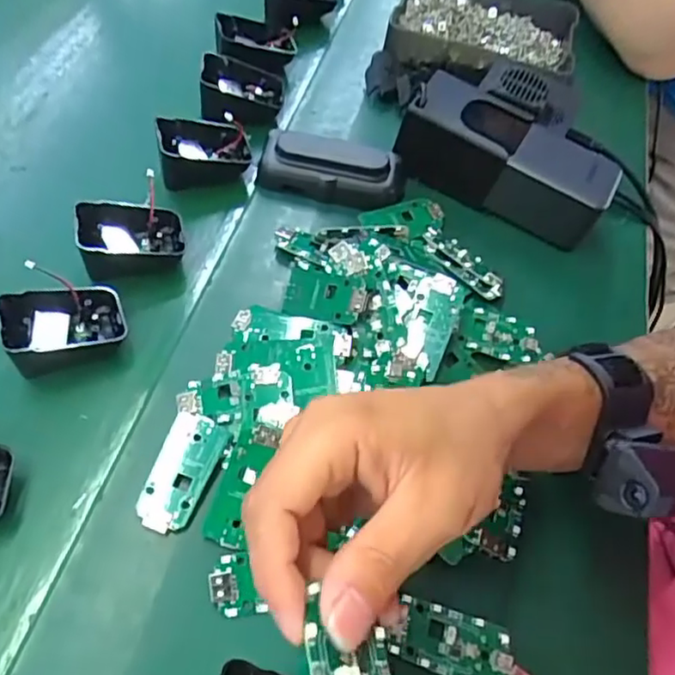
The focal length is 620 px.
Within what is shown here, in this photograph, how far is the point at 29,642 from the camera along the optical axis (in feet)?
0.93

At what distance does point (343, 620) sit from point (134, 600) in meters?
0.15

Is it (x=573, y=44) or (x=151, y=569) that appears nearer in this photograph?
(x=151, y=569)

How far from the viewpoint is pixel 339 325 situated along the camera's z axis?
0.37 meters

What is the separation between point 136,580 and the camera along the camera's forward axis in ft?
0.99

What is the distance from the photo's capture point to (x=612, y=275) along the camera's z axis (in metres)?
0.47

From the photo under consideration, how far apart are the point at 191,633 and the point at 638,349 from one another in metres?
0.27

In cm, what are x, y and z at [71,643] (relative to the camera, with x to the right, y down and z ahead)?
(-12.6, 14.4, 28.4)

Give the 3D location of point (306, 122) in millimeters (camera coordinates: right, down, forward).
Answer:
(-27, -181, 520)

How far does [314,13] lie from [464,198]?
0.26 metres

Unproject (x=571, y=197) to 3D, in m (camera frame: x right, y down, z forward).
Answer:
(0.164, -0.099, 0.445)

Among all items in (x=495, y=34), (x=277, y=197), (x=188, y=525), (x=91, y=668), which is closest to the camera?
(x=91, y=668)

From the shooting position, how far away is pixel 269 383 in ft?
1.14

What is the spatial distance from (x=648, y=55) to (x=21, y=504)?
64.7cm

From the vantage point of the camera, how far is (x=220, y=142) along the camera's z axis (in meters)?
0.47

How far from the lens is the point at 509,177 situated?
0.45 metres

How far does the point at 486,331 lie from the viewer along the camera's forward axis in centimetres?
40.9

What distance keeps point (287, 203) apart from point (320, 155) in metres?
0.04

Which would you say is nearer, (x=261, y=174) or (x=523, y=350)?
(x=523, y=350)

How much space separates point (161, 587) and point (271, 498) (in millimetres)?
140

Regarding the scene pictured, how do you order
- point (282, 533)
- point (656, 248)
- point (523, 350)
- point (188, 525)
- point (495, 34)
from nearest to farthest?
point (282, 533) < point (188, 525) < point (523, 350) < point (656, 248) < point (495, 34)

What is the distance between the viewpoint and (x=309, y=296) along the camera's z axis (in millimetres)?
388

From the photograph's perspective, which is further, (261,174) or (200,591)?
(261,174)
